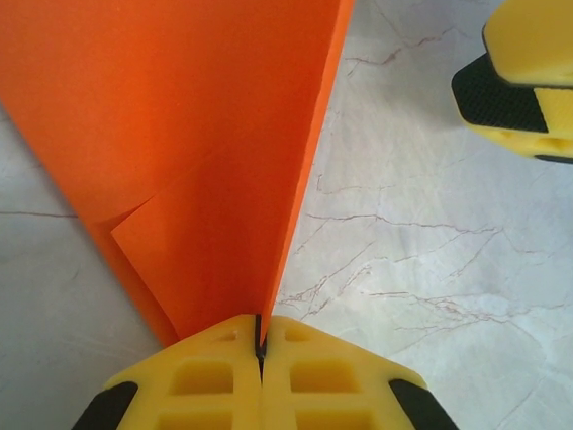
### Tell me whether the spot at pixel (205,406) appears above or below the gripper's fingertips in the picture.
In the picture, the spot at pixel (205,406) is below the gripper's fingertips.

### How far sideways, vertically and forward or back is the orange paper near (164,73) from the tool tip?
2.1 cm left, 5.7 cm up and 2.0 cm forward in the hand's frame.

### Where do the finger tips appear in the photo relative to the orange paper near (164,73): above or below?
The finger tips appear below the orange paper near (164,73) in the photo.

